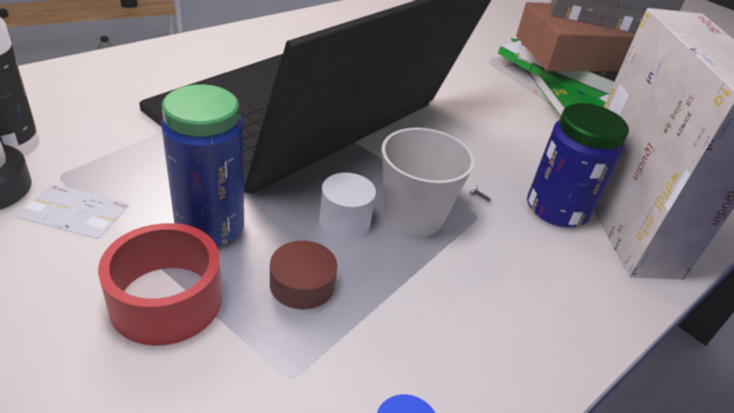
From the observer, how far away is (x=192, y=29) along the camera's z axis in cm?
272.1

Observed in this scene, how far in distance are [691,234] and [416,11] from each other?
1.107 feet

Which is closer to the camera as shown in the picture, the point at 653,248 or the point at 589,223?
the point at 653,248

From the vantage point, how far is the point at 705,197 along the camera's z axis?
519mm

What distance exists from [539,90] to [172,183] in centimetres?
56.9

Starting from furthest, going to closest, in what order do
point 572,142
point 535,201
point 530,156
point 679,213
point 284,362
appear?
point 530,156, point 535,201, point 572,142, point 679,213, point 284,362

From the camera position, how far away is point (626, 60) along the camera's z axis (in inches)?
24.12

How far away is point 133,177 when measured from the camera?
612 millimetres

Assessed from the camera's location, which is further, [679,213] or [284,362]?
[679,213]

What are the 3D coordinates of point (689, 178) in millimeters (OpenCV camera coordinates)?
(280, -25, 504)

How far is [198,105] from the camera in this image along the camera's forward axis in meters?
0.474

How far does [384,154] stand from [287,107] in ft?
0.333

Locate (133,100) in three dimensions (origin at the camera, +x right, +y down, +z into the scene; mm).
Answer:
(-292, -132, 724)

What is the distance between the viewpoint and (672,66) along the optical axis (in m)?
0.534

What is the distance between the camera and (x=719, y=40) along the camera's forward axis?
534 mm

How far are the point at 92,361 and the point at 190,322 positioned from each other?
77 millimetres

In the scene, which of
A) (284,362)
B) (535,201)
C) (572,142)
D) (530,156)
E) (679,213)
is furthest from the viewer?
(530,156)

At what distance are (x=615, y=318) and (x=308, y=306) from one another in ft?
0.938

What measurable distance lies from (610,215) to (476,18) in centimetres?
27.3

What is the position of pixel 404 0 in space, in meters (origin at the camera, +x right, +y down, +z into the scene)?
(0.070, -0.386, 1.089)

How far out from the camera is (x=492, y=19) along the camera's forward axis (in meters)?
1.070

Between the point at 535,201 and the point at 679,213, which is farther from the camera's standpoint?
the point at 535,201

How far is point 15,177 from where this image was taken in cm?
54.9
